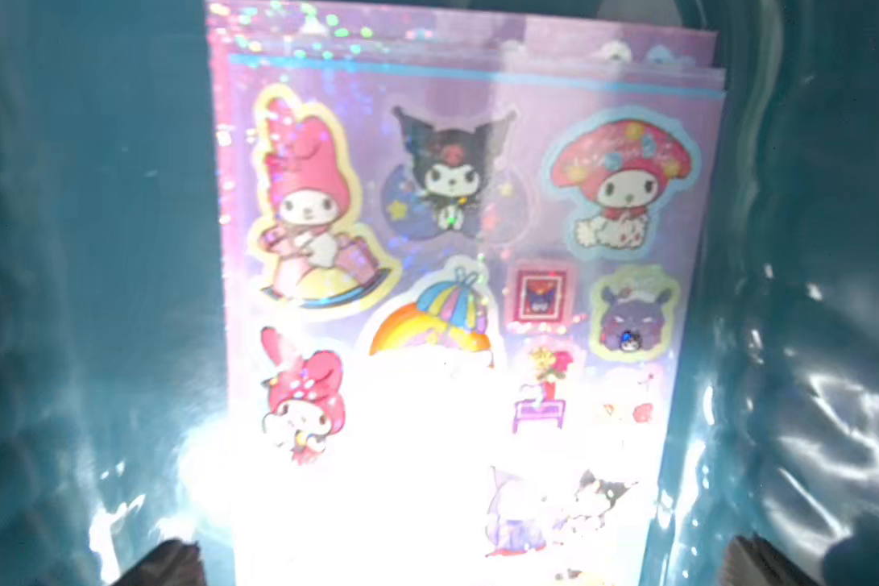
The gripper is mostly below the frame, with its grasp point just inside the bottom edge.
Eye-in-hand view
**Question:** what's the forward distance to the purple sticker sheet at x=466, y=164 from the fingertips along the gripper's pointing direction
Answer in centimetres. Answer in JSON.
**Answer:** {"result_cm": 3.2}

